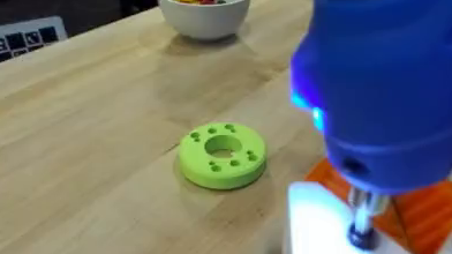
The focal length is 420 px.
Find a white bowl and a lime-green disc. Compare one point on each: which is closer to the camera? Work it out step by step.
White bowl: pixel (201, 21), depth: about 61.3 cm
Lime-green disc: pixel (221, 148), depth: about 44.2 cm
Depths: 44.2 < 61.3
Closer: lime-green disc
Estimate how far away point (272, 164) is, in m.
0.438
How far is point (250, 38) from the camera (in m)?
0.691
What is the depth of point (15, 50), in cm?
140.2
